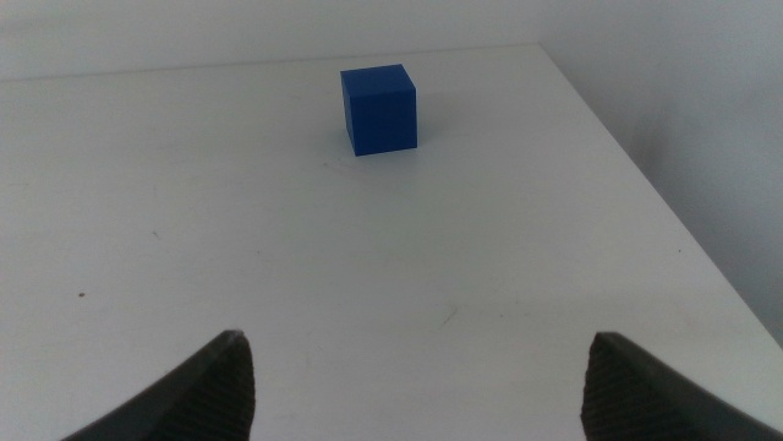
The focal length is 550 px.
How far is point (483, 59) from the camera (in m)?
0.604
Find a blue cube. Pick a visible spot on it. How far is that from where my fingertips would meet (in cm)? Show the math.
Where the fingertips would meet: at (422, 366), depth ≈ 11.9 cm
Blue cube: at (379, 91), depth ≈ 42.0 cm
Ahead = object depth - fingertip depth = 42.0 - 11.9 = 30.1 cm
Right of the fingertips ≈ -1.6 cm
Down from the fingertips ≈ -12.9 cm
Distance = √(ahead² + right² + down²) = √(30.1² + (-1.6)² + (-12.9)²) = 32.8 cm
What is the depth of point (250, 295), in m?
0.325
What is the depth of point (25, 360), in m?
0.291
